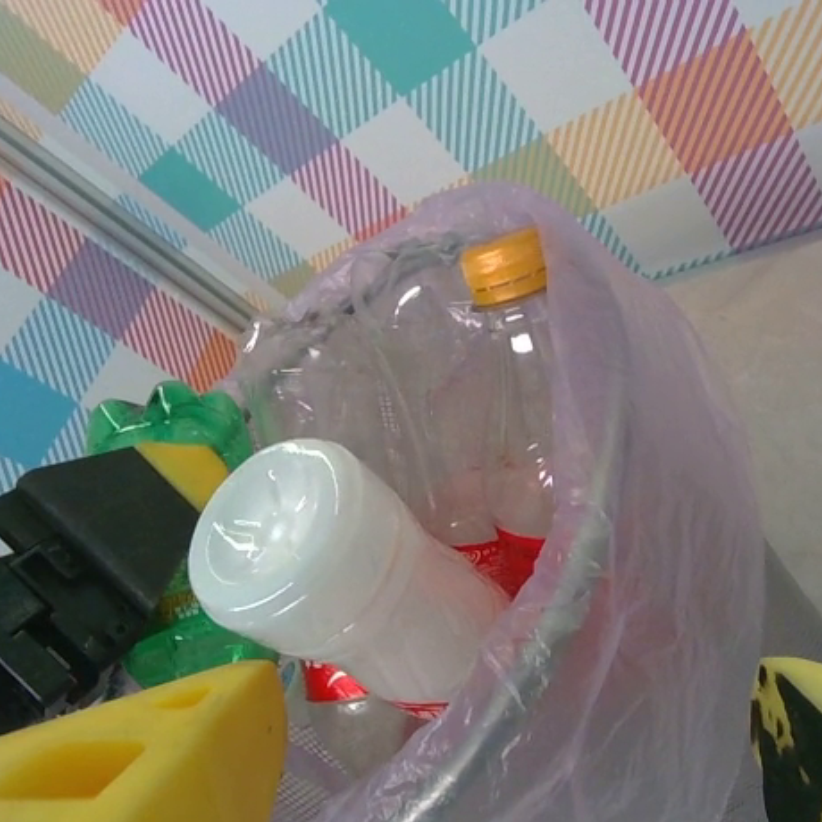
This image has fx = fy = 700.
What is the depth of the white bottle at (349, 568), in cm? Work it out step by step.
Physical size ≈ 4.9 cm
Endpoints: (300, 660), (392, 490)
Apparent size = sqrt((392 - 300)^2 + (660 - 490)^2) = 193 px
Distance from the camera = focal length * physical size / apparent size = 700 * 4.9 / 193 = 17.8 cm
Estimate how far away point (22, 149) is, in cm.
74.4
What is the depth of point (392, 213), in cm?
70.7
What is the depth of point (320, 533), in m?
0.169
